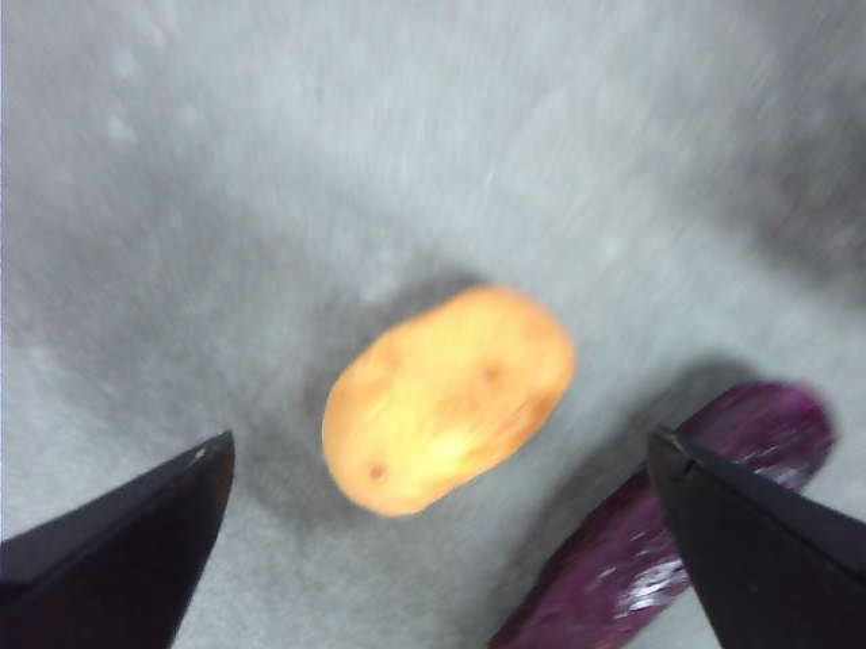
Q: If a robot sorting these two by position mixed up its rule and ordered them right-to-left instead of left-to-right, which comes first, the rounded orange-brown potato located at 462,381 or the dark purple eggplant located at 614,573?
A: The dark purple eggplant
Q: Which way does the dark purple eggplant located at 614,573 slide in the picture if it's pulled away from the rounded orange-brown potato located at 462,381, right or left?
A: Right
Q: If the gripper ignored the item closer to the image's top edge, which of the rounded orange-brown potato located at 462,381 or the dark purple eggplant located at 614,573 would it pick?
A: The dark purple eggplant
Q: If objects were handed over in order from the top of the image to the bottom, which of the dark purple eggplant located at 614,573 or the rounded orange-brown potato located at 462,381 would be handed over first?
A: The rounded orange-brown potato
